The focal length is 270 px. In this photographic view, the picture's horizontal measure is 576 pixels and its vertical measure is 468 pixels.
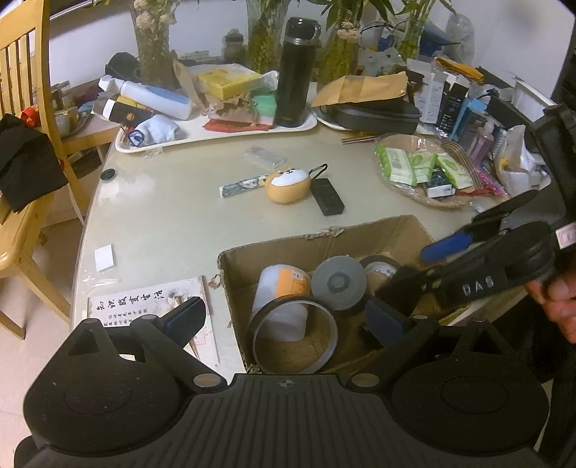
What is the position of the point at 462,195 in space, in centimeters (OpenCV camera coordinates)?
(34.5, -8.8, 43.7)

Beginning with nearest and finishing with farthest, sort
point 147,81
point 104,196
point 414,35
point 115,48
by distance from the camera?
point 104,196, point 147,81, point 414,35, point 115,48

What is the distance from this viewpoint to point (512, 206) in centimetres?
17.5

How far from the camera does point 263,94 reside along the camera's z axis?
19.63 inches

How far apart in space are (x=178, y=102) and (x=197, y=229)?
322 millimetres

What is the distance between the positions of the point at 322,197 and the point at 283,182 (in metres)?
0.065

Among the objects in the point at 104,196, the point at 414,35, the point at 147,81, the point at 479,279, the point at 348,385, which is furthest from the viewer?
the point at 414,35

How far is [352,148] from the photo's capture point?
20.44 inches

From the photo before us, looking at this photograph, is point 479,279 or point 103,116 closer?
point 479,279

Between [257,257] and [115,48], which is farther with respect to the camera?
[115,48]

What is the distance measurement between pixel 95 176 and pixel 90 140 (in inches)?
5.32

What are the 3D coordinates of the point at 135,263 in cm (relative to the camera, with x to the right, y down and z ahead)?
(-19.3, 2.9, 30.4)

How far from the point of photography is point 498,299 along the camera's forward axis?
0.330 m

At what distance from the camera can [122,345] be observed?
79mm

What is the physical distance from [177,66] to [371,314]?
2.009ft

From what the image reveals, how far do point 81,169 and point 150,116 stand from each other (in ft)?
1.725

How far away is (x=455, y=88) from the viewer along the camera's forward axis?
1.713 feet

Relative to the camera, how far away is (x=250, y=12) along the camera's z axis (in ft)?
1.397

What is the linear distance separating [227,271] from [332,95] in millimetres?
425

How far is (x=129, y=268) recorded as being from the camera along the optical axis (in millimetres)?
297

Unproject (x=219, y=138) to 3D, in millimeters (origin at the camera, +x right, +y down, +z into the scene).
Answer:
(-130, -198, 487)

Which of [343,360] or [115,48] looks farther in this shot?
[115,48]

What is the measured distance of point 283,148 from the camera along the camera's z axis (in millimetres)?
487
